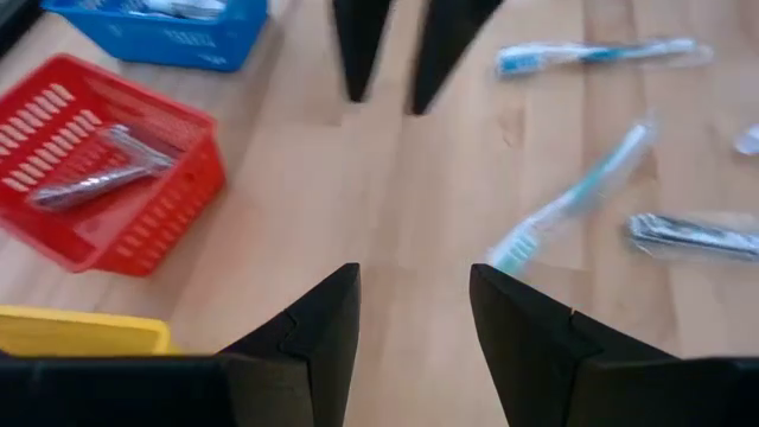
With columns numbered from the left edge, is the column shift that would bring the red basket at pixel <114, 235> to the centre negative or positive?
positive
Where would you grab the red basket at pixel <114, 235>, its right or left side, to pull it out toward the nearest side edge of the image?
left
